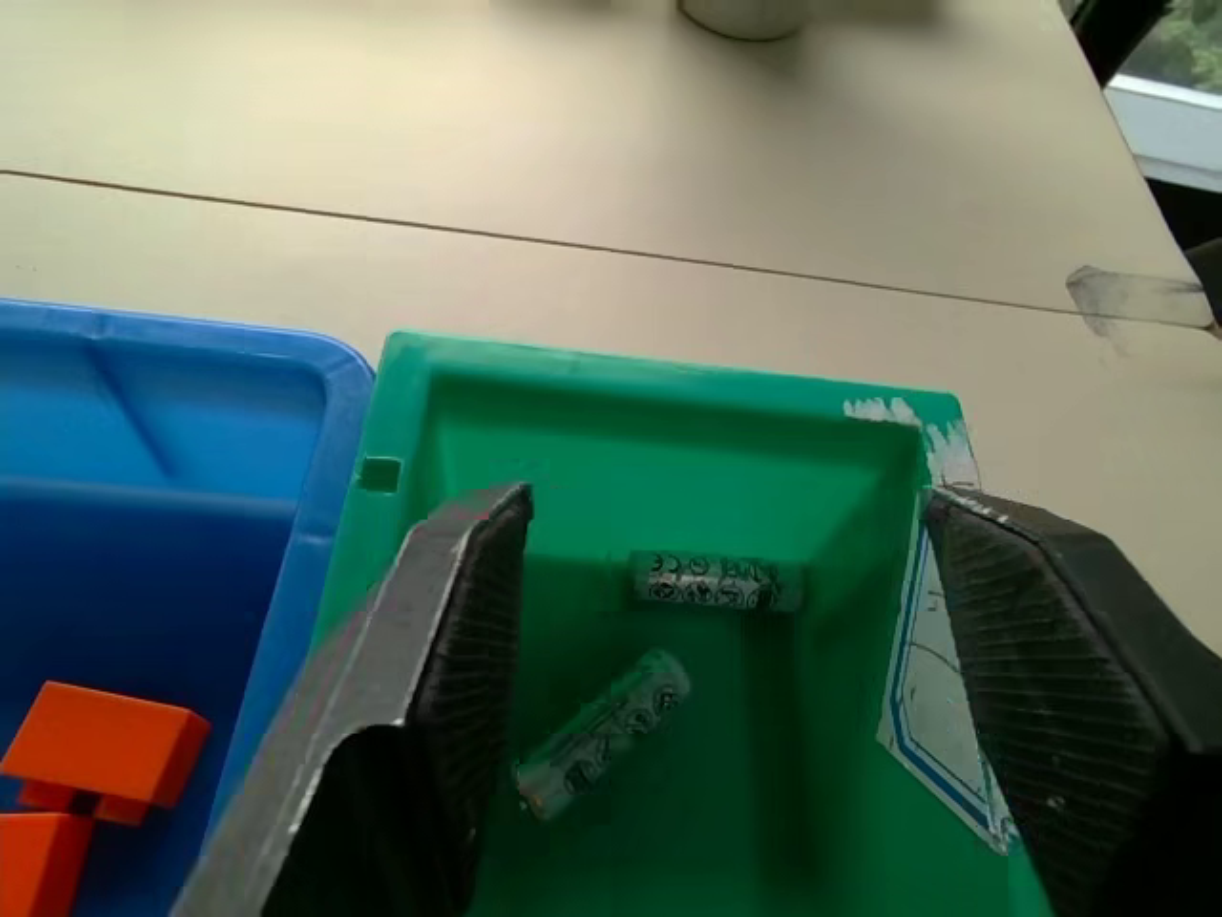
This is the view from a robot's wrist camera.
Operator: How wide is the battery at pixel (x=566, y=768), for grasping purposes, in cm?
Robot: 1.5 centimetres
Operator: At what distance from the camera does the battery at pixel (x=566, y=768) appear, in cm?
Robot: 18.7 centimetres
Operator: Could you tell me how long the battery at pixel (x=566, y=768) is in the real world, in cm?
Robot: 5.3 centimetres
